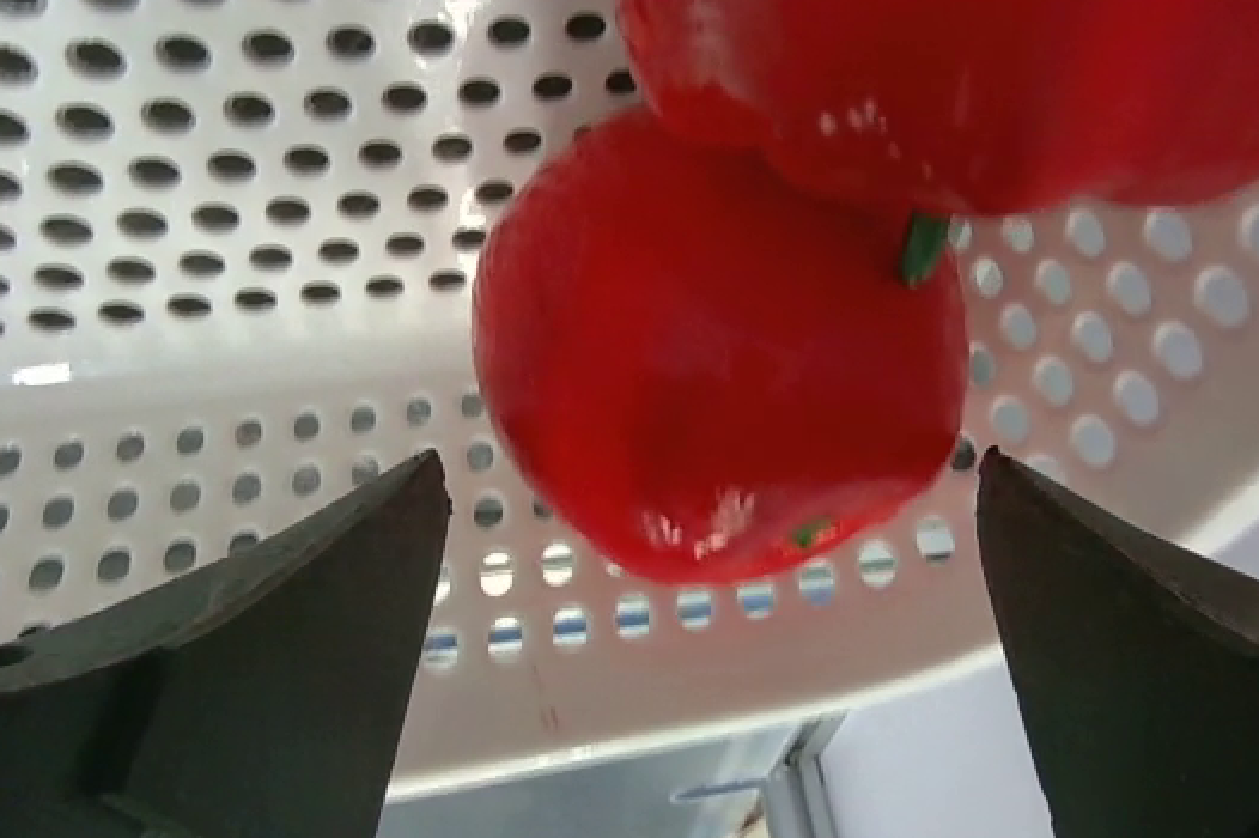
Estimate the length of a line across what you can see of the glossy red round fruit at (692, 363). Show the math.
Physical size: about 7.4 cm
Edges: (480, 271), (938, 471)
Apparent size = sqrt((938 - 480)^2 + (471 - 271)^2) = 500 px
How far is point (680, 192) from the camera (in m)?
0.123
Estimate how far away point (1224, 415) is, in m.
0.126
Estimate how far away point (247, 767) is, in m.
0.087
